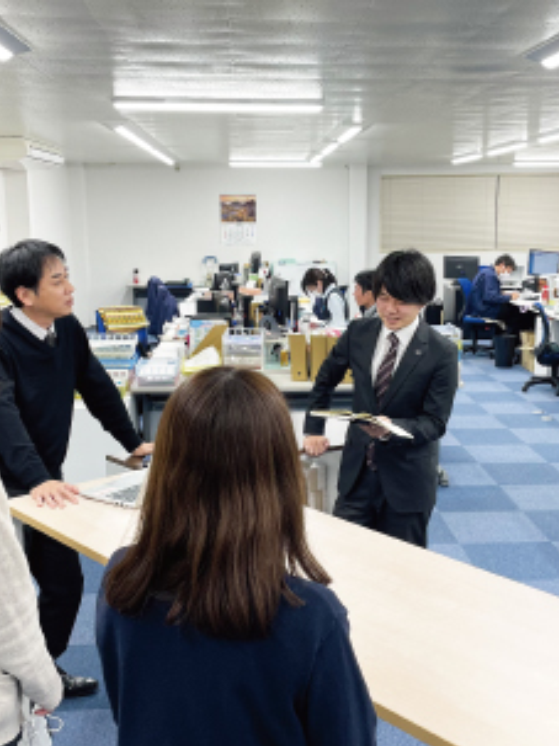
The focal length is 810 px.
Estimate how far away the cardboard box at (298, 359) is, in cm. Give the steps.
Edges: (297, 333), (300, 381)
True size ≈ 30.1 cm
Size in the image = √((300 − 297)² + (381 − 333)²) = 48 px
Depth = focal length × true size ÷ size in the image = 810 × 30.1 ÷ 48 = 507.9 cm
